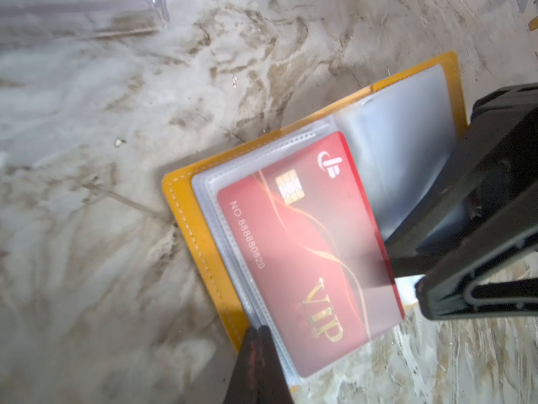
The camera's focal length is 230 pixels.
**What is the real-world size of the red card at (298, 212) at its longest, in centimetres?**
8.1 centimetres

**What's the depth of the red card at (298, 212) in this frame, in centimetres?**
8.8 centimetres

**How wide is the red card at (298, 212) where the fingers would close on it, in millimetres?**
54 millimetres

